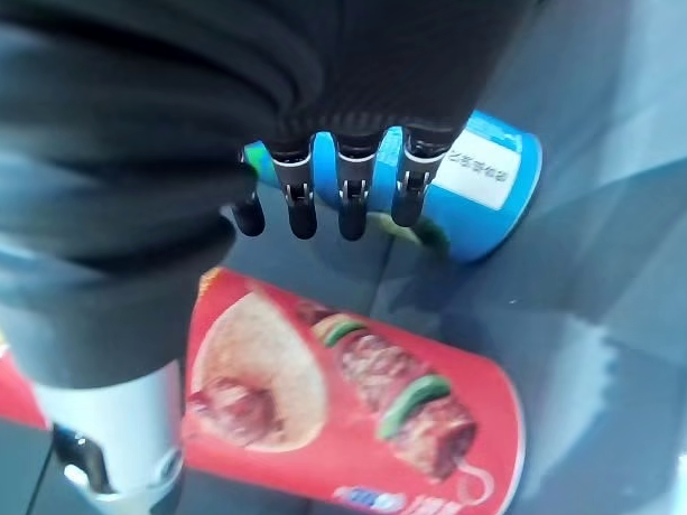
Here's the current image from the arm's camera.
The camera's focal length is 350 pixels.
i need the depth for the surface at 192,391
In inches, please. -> 4.1 inches
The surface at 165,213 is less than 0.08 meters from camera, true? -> Yes
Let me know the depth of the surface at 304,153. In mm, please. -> 130 millimeters
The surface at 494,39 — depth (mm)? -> 66 millimeters
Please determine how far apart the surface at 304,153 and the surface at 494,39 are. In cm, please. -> 7.6 centimeters
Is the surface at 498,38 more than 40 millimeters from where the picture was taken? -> Yes
